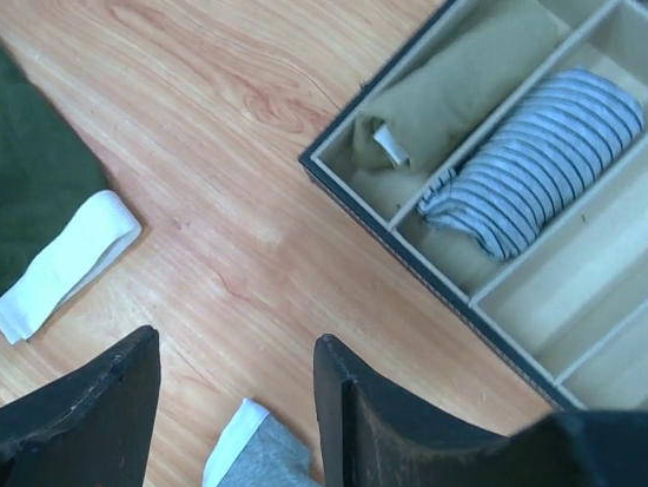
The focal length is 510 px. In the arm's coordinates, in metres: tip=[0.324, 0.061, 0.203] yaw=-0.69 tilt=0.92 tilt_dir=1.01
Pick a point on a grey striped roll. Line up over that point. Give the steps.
Grey striped roll: pixel (574, 123)
Where the gripper would land: (300, 315)
Offset right in the image ≈ 0.144 m
Offset up in the image ≈ 0.098 m
Image right, in the arm's axes = (cos(yaw), sin(yaw)) = (cos(-0.69), sin(-0.69)) = (0.771, -0.637)
Image up, in the arm's axes = (-sin(yaw), cos(yaw)) = (0.637, 0.771)
Move = offset right · image right + offset up · image up = 0.144 · (0.771, -0.637) + 0.098 · (0.637, 0.771) = (0.173, -0.016) m
Goal = tip + move = (0.324, 0.061) + (0.173, -0.016) = (0.497, 0.045) m
Distance to move = √(0.173² + (-0.016)²) = 0.174 m
Lined up before moving (within 0.02 m)? 0.174 ≥ 0.02, so no
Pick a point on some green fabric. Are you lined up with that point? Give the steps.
Green fabric: pixel (1, 168)
Where the gripper would land: (300, 315)
Offset right in the image ≈ -0.222 m
Offset up in the image ≈ 0.110 m
Image right, in the arm's axes = (cos(yaw), sin(yaw)) = (cos(-0.69), sin(-0.69)) = (0.771, -0.637)
Image up, in the arm's axes = (-sin(yaw), cos(yaw)) = (0.637, 0.771)
Move = offset right · image right + offset up · image up = -0.222 · (0.771, -0.637) + 0.110 · (0.637, 0.771) = (-0.101, 0.226) m
Goal = tip + move = (0.324, 0.061) + (-0.101, 0.226) = (0.223, 0.287) m
Distance to move = √((-0.101)² + 0.226²) = 0.248 m
Lined up (within 0.02 m)? 0.248 ≥ 0.02, so no
